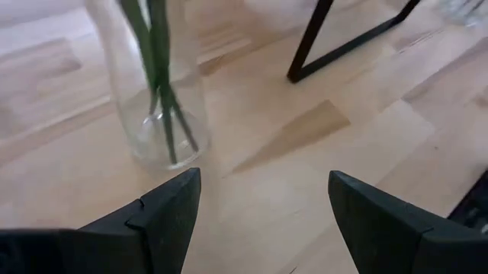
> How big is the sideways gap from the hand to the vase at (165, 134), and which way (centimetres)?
left by 7.2
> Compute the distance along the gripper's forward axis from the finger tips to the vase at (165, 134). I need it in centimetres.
8.2
